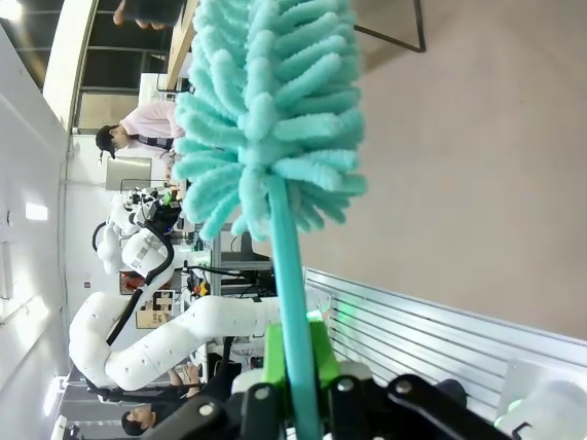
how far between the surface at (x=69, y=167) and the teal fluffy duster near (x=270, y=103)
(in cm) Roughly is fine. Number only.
628

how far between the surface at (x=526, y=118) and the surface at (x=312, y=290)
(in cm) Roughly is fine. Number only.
86

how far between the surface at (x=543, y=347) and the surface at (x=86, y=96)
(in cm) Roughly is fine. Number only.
654

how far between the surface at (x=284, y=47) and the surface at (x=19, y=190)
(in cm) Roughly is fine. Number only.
416

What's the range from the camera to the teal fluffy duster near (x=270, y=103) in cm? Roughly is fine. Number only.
12

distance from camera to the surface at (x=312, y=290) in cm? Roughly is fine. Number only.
113

